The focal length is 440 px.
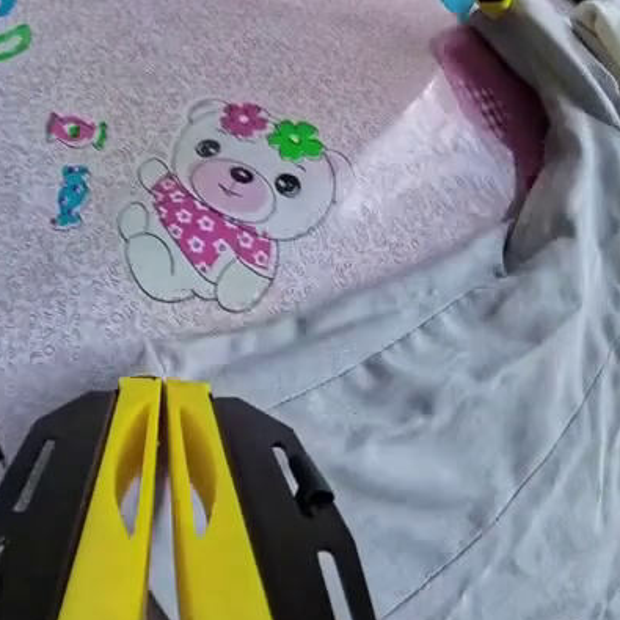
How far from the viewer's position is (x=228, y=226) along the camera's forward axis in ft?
0.824

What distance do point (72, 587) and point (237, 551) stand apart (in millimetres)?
28

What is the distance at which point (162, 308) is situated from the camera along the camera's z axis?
0.230 m

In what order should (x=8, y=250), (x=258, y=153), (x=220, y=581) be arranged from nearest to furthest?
(x=220, y=581) → (x=8, y=250) → (x=258, y=153)

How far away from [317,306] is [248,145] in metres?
0.110

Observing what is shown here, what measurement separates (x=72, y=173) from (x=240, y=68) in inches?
5.54

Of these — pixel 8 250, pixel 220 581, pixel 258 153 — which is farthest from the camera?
pixel 258 153

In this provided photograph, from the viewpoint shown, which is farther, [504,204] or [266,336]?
[504,204]

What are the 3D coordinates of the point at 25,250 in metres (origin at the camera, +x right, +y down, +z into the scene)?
(-0.164, -0.041, 0.221)

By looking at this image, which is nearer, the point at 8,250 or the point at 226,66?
the point at 8,250

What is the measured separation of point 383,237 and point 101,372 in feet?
0.622

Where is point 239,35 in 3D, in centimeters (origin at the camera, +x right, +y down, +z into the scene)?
(-3.8, -20.7, 30.0)

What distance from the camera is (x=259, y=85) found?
0.953 ft

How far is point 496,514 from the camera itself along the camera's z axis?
0.247 metres

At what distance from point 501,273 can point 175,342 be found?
0.227 m

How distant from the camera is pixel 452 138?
0.320 m

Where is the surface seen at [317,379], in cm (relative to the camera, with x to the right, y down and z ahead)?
(0.5, 3.7, 24.1)

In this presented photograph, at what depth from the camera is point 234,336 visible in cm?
23.9

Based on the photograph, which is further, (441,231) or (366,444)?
(441,231)

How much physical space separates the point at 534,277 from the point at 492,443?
0.384ft

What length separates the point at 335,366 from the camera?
247mm

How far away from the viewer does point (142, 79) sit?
0.893 ft

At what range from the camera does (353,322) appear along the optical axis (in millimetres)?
262
